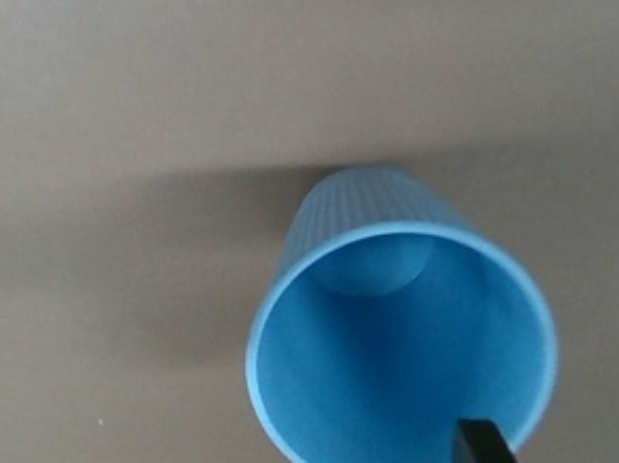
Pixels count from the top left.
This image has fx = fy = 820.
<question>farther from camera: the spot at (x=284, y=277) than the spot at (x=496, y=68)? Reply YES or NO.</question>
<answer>NO</answer>
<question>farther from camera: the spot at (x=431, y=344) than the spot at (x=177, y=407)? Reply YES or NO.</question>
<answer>NO</answer>
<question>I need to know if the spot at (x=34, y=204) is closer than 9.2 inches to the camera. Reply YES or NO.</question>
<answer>NO</answer>
